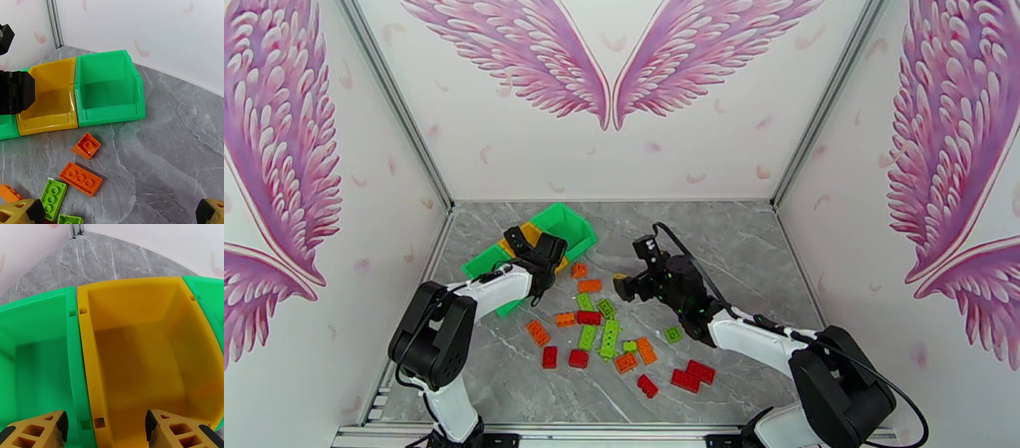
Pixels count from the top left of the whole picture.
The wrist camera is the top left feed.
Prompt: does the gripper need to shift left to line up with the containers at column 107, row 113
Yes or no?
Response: Yes

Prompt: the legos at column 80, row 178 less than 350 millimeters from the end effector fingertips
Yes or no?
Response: Yes

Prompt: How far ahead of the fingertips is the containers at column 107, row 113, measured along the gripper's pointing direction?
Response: Approx. 22.7 centimeters

